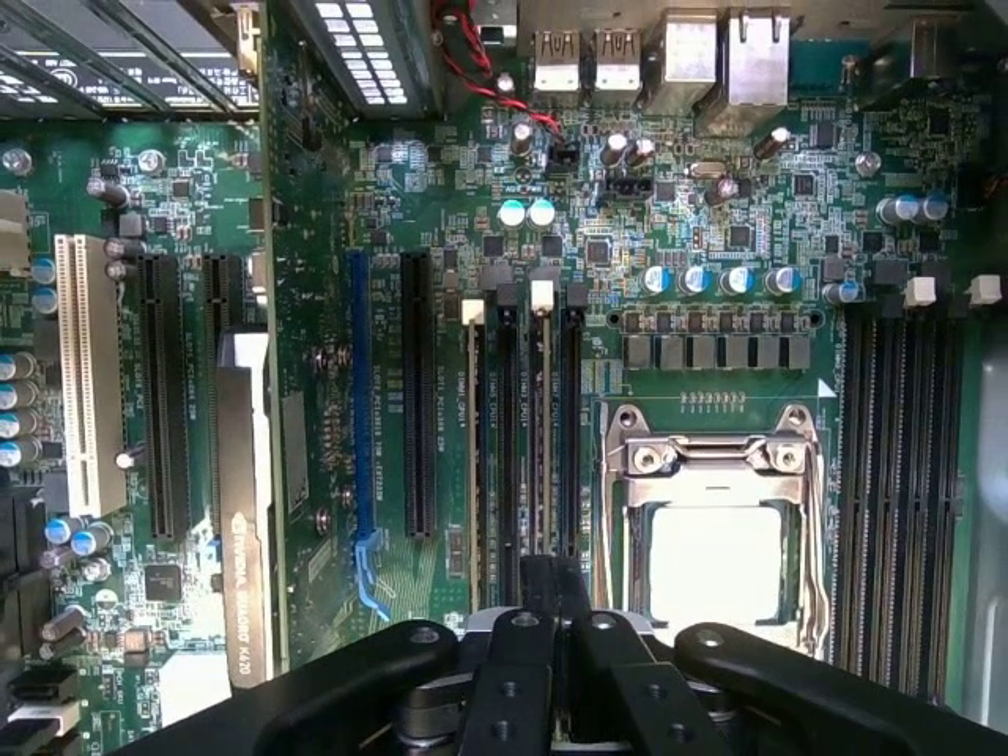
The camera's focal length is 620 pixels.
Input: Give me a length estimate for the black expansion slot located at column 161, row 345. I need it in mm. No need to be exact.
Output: 89 mm.
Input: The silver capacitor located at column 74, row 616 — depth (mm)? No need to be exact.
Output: 203 mm.
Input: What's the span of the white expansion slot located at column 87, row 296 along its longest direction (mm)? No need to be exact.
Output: 84 mm.
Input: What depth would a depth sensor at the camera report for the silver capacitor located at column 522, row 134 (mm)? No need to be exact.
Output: 185 mm.
